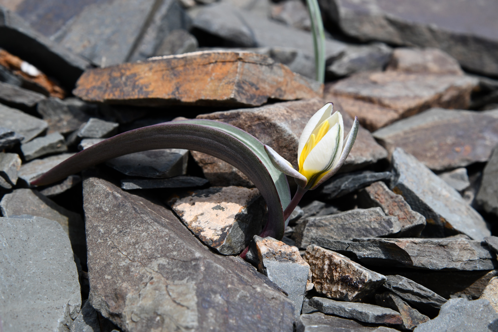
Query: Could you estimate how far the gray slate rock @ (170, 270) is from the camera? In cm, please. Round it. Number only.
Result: 14
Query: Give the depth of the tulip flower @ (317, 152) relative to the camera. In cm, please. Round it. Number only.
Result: 14
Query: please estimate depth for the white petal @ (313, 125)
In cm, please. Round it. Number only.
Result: 15
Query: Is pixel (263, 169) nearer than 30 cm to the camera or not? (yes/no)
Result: Yes
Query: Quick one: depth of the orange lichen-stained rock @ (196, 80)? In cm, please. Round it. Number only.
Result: 21
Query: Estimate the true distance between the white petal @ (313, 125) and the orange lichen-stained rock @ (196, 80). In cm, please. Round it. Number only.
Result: 8
